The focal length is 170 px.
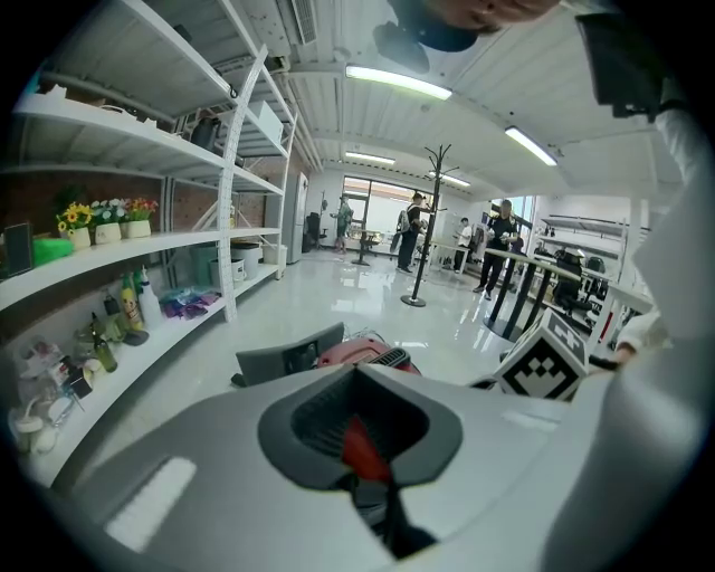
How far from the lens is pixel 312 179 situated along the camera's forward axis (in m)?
4.45

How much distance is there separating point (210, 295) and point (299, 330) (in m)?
0.59

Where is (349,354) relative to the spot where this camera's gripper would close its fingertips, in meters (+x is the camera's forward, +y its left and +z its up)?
(0.178, 0.019, -0.074)

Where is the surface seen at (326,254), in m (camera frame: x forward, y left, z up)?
(4.181, 0.722, 0.747)

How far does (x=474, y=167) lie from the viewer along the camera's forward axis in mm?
3097

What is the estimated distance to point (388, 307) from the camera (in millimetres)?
1563

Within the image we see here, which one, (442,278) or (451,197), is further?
(451,197)

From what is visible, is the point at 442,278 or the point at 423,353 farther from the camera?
the point at 442,278

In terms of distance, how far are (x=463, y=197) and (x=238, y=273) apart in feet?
20.73

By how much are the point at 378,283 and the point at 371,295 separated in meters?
0.54

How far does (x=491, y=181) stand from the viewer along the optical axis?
3233mm

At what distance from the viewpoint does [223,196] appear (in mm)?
736

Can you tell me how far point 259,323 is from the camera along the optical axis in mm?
1013

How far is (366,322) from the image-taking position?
124.8 cm

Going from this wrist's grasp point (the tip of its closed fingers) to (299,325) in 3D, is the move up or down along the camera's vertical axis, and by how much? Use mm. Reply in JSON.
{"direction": "down", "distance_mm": 229}

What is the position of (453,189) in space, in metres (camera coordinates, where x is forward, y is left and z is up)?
(4.601, -3.160, 3.060)

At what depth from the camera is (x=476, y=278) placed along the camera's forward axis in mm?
4081

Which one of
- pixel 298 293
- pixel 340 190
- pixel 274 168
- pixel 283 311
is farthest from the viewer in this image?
pixel 340 190

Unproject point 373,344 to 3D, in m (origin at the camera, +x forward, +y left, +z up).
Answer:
(0.331, -0.037, -0.125)

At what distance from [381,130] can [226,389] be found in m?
4.19

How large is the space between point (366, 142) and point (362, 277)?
296.4 cm

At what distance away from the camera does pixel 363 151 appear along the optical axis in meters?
3.46

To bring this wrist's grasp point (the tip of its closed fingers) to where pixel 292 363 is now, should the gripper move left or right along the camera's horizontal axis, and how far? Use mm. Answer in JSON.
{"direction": "left", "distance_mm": 139}

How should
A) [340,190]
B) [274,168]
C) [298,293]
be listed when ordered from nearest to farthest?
[298,293] < [274,168] < [340,190]

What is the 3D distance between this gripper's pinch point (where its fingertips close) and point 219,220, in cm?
107.9

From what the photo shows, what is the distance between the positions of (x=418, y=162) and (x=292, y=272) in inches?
154.85

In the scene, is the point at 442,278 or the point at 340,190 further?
the point at 340,190
